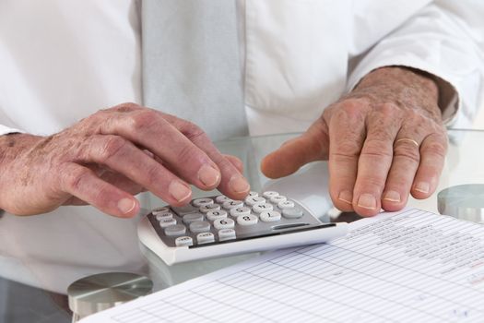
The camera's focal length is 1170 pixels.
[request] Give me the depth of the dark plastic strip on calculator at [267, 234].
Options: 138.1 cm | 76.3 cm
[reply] 76.3 cm
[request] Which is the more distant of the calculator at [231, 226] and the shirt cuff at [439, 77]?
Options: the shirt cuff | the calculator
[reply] the shirt cuff
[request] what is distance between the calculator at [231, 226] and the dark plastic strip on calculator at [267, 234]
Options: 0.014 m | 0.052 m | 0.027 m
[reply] 0.027 m
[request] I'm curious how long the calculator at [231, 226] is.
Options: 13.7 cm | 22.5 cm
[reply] 13.7 cm
